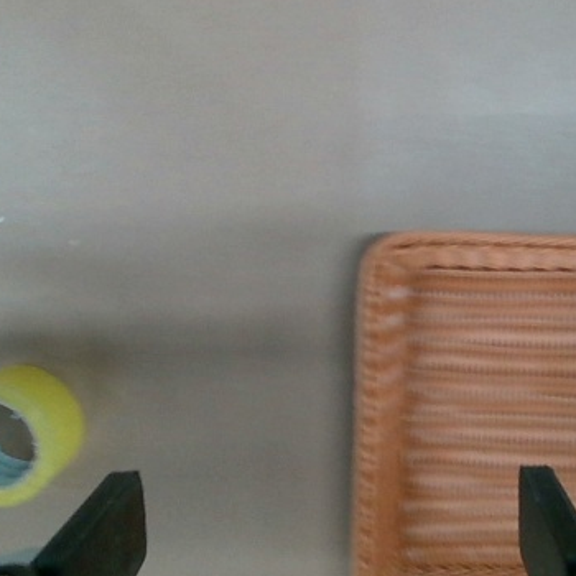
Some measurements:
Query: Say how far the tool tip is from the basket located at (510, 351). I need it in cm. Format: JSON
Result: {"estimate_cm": 39.7}
